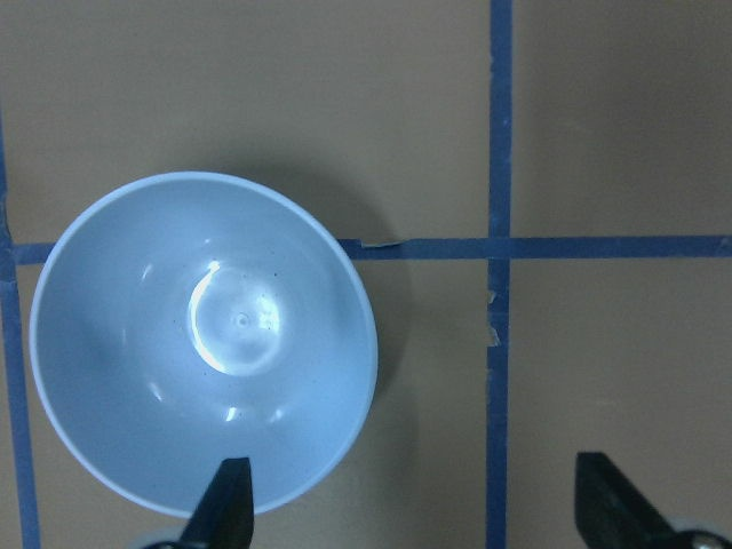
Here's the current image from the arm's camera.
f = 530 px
Given point x=149, y=499 and point x=533, y=315, the farther one from the lens is point x=533, y=315.
Seen from the camera, point x=407, y=340 lies at a depth of 10.0 inches.
From the lens, point x=339, y=404 is about 8.8 inches away.
The range from the camera to point x=400, y=191 is 9.6 inches.
From the lens, point x=467, y=394 is about 10.0 inches away.
The distance from the camera to point x=512, y=453 is 10.1 inches.
Point x=512, y=453 lies at a distance from point x=407, y=340 of about 3.0 inches.
